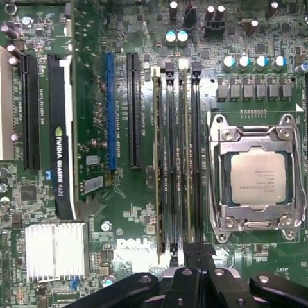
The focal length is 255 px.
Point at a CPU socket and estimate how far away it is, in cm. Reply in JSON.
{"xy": [256, 176], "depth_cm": 19.9}
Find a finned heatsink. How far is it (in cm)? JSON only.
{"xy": [55, 252], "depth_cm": 19.2}
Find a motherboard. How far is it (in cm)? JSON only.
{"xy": [139, 212], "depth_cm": 20.4}
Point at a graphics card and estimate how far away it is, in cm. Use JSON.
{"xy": [63, 142], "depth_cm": 13.3}
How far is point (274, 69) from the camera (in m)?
0.206
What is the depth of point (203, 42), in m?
0.205
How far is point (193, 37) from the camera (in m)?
0.205
